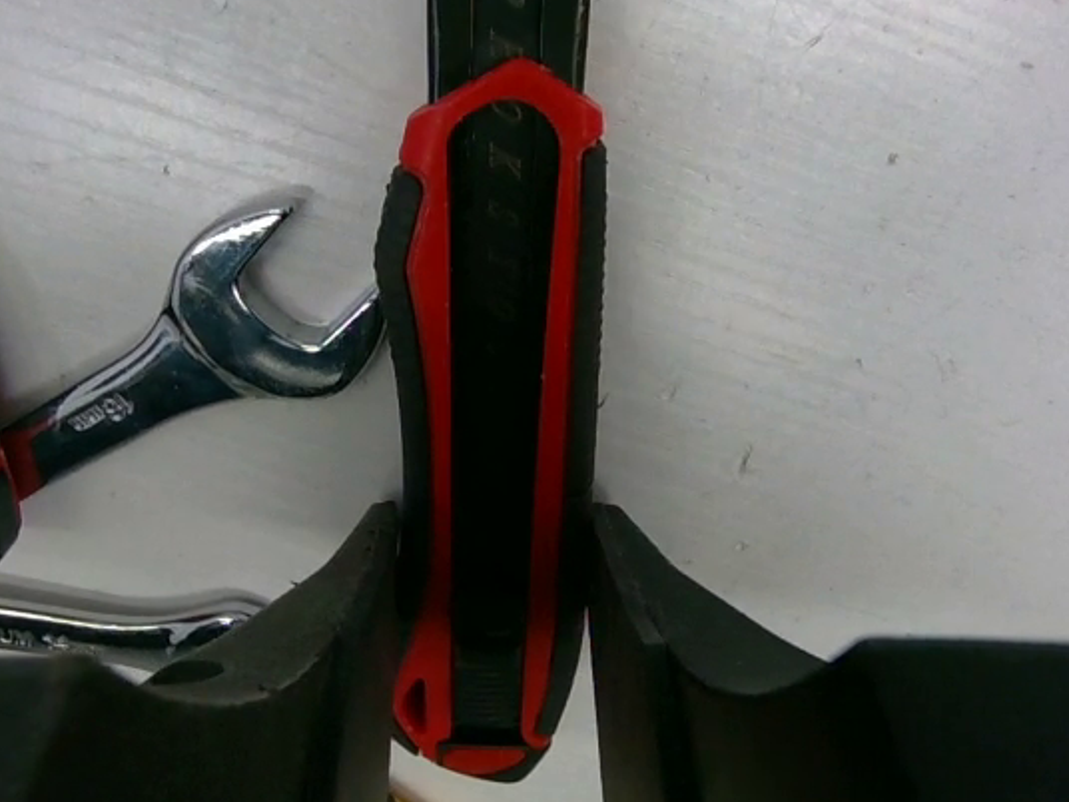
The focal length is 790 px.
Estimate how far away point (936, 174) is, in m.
0.118
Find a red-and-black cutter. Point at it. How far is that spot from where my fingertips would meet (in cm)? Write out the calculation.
Where the fingertips would meet: at (494, 527), depth ≈ 14.9 cm
Red-and-black cutter: at (491, 230), depth ≈ 11.1 cm
Ahead = object depth - fingertip depth = 11.1 - 14.9 = -3.8 cm
Right of the fingertips ≈ 0.0 cm
Down from the fingertips ≈ -4.8 cm
Straight-line distance = sqrt(ahead^2 + right^2 + down^2) = sqrt((-3.8)^2 + 0.0^2 + (-4.8)^2) = 6.1 cm
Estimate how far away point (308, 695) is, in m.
0.070
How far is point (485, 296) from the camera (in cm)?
11.5
